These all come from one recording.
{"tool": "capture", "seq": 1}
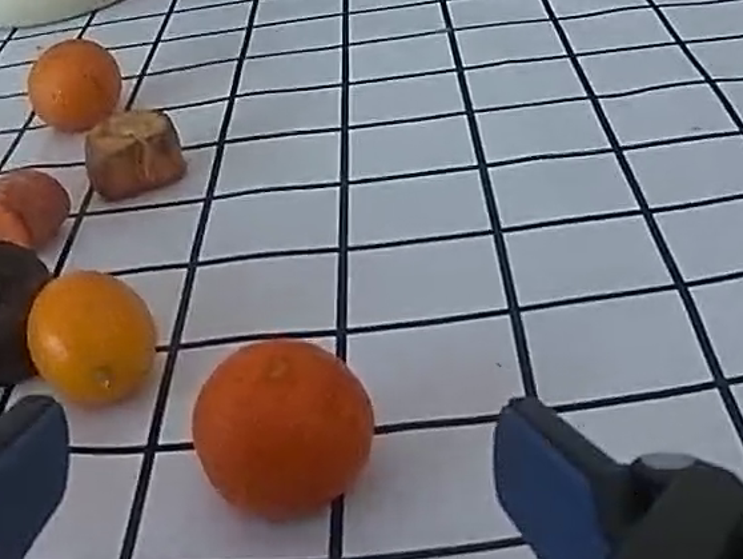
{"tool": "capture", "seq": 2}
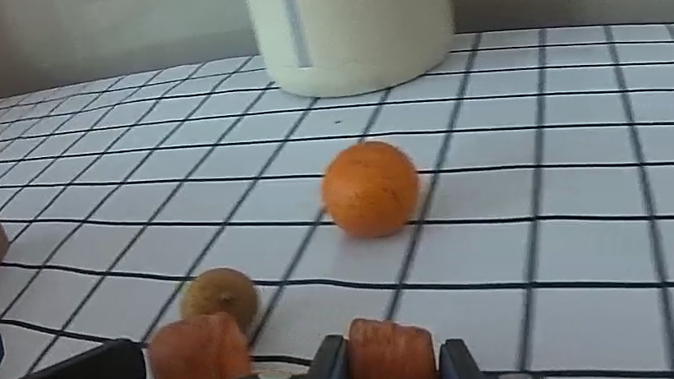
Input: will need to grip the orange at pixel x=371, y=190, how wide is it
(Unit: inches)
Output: That'd be about 1.5 inches.
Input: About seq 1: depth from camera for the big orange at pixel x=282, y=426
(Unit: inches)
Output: Around 7.9 inches.
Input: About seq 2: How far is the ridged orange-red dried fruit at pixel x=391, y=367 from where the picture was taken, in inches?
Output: 5.2 inches.
